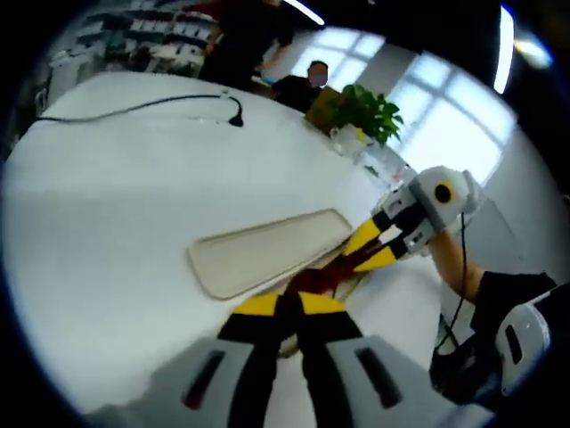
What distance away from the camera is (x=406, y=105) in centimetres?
189.1

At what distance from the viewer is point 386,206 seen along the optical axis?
196 mm

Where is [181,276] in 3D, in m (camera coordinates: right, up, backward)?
(-0.081, -0.048, -0.117)

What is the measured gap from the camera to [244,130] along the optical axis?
386 millimetres

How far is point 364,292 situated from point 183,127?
381 mm

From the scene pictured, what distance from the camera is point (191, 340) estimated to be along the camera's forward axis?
0.088m

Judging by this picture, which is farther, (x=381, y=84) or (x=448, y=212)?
(x=381, y=84)

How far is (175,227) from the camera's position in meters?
0.143

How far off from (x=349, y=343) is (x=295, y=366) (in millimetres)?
88

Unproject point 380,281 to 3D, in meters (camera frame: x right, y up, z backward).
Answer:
(0.133, -0.101, -0.238)

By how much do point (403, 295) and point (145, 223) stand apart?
352 mm

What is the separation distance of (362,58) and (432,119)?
61.94 inches

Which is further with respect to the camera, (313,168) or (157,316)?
(313,168)

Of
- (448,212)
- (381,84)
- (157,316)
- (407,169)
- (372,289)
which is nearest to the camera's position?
(157,316)

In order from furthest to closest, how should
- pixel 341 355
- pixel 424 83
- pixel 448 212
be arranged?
1. pixel 424 83
2. pixel 448 212
3. pixel 341 355

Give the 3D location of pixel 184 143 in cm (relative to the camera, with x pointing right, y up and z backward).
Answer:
(-16.0, 10.5, -23.8)

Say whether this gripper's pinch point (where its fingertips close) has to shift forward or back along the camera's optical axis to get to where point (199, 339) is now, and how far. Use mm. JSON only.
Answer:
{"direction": "back", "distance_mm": 33}

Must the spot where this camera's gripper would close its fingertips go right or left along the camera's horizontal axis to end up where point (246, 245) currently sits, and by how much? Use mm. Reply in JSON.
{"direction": "left", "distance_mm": 39}

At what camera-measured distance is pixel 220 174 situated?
0.230 metres

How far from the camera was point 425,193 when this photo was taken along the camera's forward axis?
0.180 meters

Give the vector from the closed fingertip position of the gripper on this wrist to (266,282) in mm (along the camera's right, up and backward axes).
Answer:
(-18, -11, -31)

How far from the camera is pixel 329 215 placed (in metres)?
0.295

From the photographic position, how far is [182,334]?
87 mm

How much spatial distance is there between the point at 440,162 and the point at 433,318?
231.9cm

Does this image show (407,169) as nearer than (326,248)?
No

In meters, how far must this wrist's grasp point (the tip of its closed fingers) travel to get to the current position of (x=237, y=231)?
0.075

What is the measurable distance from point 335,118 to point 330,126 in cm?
6.0
